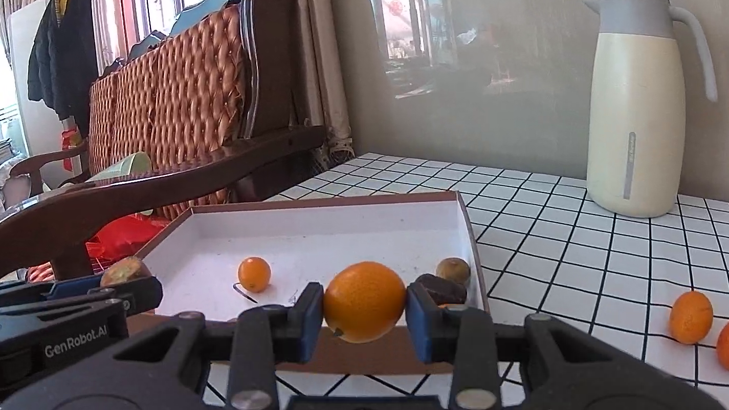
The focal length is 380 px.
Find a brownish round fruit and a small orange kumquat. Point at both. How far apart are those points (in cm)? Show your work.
Brownish round fruit: at (453, 269), depth ≈ 30.8 cm
Small orange kumquat: at (255, 273), depth ≈ 33.6 cm
Offset in the image plane ≈ 17.4 cm
Depth offset = 33.6 − 30.8 = 2.8 cm
Total distance = √(offset in the image plane² + depth offset²) = √(17.4² + 2.8²) = 17.6 cm
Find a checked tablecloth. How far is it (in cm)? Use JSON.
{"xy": [578, 242], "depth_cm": 35.5}
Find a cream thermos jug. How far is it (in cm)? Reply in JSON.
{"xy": [636, 103], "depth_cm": 33.4}
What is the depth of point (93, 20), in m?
1.51
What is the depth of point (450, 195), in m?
0.40
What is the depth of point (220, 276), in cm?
37.5
